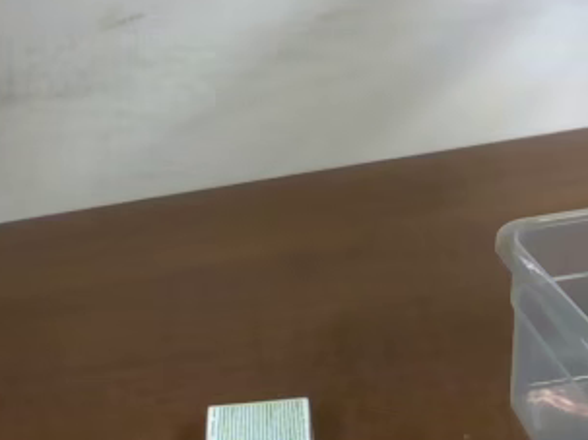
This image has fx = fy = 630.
The range from the camera to the spot at pixel [323, 95] is 614 mm.
Measured from the camera, the spot at pixel [243, 10] is 568 mm away.
Measured from the camera, the farther of the spot at pixel [76, 136] and the spot at pixel [299, 349] is the spot at pixel [76, 136].
The camera sees the spot at pixel [583, 33] at a depth of 635 mm.
The 3D distance between the spot at pixel [323, 95] and the spot at pixel [563, 190] comes to 225 mm.
From where the picture was taken, the spot at pixel [0, 433] is about 339 mm away.
